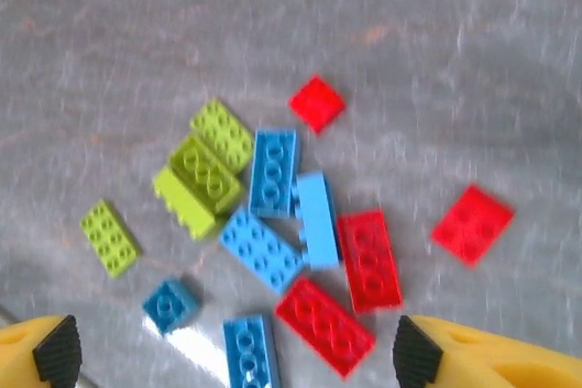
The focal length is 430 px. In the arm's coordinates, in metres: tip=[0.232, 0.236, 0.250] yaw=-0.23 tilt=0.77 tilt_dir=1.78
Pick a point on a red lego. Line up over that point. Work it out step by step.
Red lego: pixel (321, 322)
Spot straight below the gripper: (356, 294)
Error right in the image ~ -0.024 m
Error up in the image ~ -0.019 m
Image right, in the arm's axes = (cos(yaw), sin(yaw)) = (cos(-0.23), sin(-0.23)) = (0.974, -0.228)
Image up, in the arm's axes = (-sin(yaw), cos(yaw)) = (0.228, 0.974)
Move = error right * image right + error up * image up = -0.024 * (0.974, -0.228) + (-0.019) * (0.228, 0.974) = (-0.028, -0.013) m
New position = tip + move = (0.232, 0.236) + (-0.028, -0.013) = (0.204, 0.223) m
Distance to move = sqrt((-0.028)**2 + (-0.013)**2) = 0.031 m
Lined up before moving (within 0.02 m)? 0.031 >= 0.02, so no
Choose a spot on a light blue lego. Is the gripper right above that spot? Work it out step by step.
Light blue lego: pixel (253, 368)
Spot straight below the gripper: (356, 294)
Error right in the image ~ -0.075 m
Error up in the image ~ -0.053 m
Image right, in the arm's axes = (cos(yaw), sin(yaw)) = (cos(-0.23), sin(-0.23)) = (0.974, -0.228)
Image up, in the arm's axes = (-sin(yaw), cos(yaw)) = (0.228, 0.974)
Move = error right * image right + error up * image up = -0.075 * (0.974, -0.228) + (-0.053) * (0.228, 0.974) = (-0.085, -0.035) m
New position = tip + move = (0.232, 0.236) + (-0.085, -0.035) = (0.147, 0.201) m
Distance to move = sqrt((-0.085)**2 + (-0.035)**2) = 0.092 m
Lined up (within 0.02 m)? 0.092 >= 0.02, so no
